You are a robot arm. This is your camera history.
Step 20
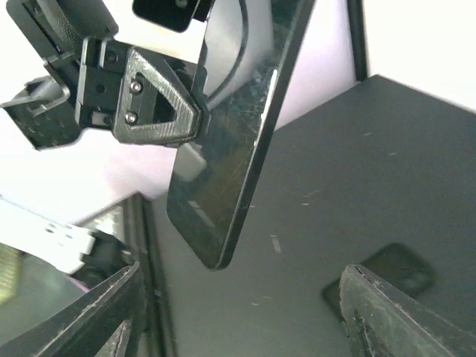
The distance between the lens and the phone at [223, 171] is 14.4 cm.
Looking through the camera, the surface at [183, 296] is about 53.6 cm away.
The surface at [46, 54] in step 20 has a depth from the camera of 25.6 cm.
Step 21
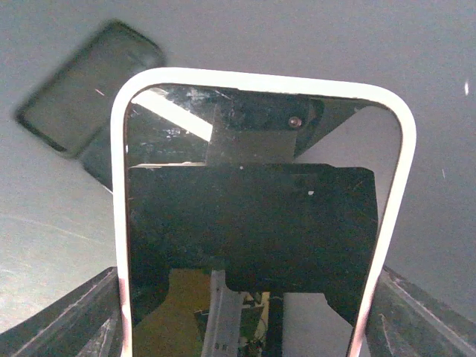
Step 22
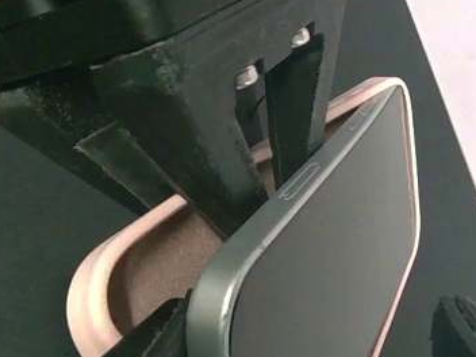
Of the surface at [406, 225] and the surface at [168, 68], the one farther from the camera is the surface at [406, 225].
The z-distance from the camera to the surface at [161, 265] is 12.0 cm.
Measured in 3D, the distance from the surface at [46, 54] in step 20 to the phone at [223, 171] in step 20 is 22.5 cm.
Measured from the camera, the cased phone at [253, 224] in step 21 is 8.2 cm away.
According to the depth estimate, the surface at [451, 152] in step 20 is 53.2 cm from the camera.
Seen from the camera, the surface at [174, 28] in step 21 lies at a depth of 31.8 cm.
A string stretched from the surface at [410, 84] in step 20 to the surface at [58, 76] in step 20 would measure 75.7 cm.
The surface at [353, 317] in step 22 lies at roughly 13.9 cm from the camera.
